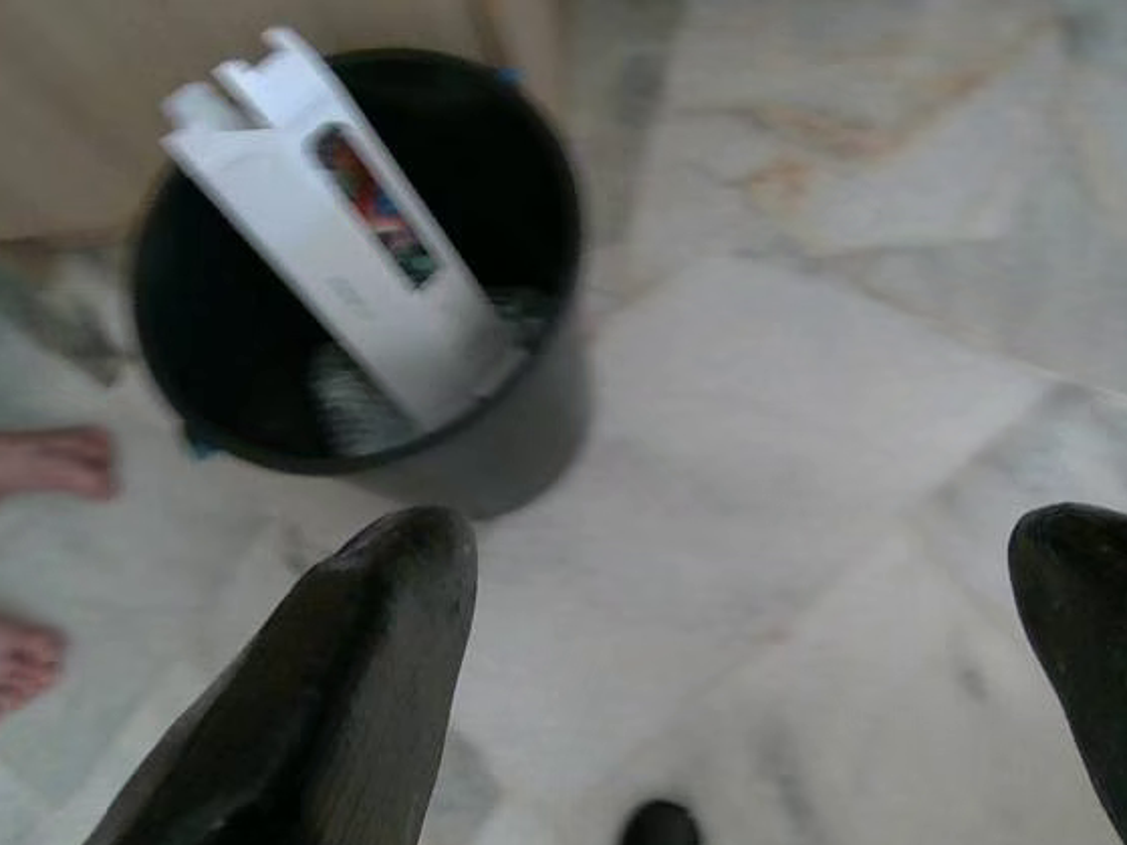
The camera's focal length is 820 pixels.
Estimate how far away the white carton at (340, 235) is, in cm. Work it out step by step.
Actual span ~ 11.5 cm
Edges: (287, 283), (406, 178)
Span in the image = sqrt((406 - 287)**2 + (283 - 178)**2) = 159 px
Depth = focal length * actual span / span in the image = 820 * 11.5 / 159 = 59.3 cm
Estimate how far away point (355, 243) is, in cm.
59.0
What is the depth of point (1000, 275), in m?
0.786
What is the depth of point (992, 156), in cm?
82.6
